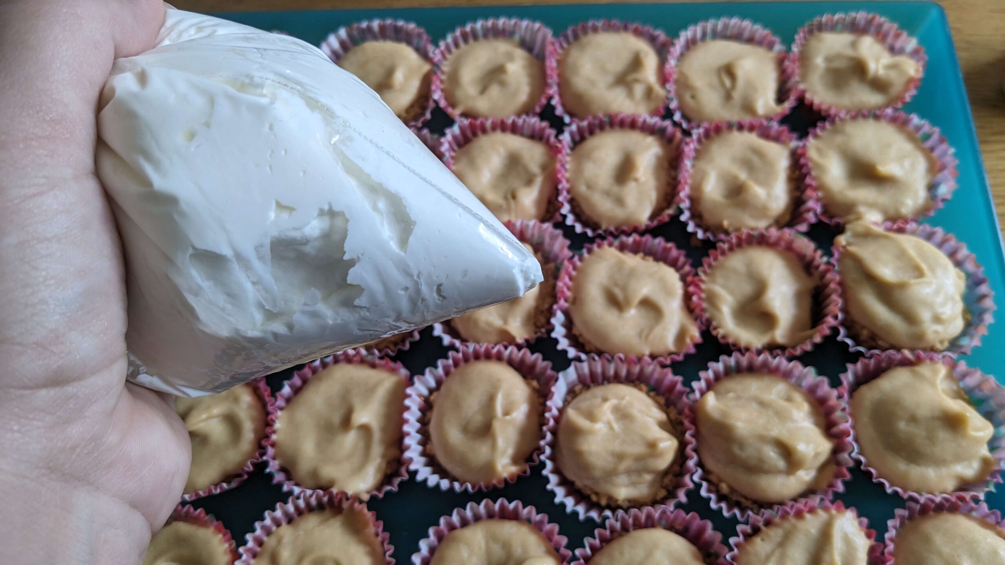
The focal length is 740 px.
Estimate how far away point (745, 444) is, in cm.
20.1
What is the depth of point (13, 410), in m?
0.134
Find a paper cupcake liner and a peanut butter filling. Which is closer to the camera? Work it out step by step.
Paper cupcake liner: pixel (617, 375), depth ≈ 22.4 cm
Peanut butter filling: pixel (921, 429), depth ≈ 20.3 cm
Comparison: 20.3 < 22.4
Answer: peanut butter filling
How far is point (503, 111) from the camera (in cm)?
26.7
